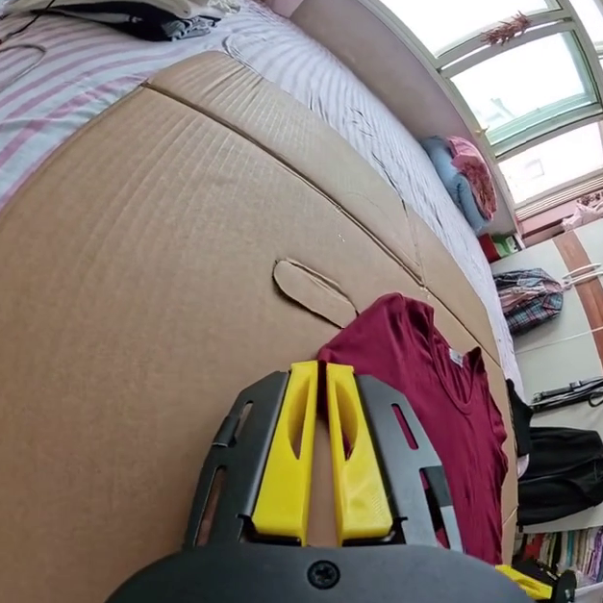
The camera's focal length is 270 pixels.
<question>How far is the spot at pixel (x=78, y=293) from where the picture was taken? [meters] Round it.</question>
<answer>~0.13 meters</answer>
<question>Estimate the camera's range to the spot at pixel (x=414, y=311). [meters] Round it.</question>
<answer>~0.41 meters</answer>
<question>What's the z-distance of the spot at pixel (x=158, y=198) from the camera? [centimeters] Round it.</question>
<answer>~20 centimeters</answer>
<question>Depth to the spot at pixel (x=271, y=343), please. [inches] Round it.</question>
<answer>~8 inches</answer>
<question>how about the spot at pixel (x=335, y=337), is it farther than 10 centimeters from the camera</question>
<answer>Yes</answer>
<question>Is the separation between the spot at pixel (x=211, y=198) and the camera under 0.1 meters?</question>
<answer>No</answer>
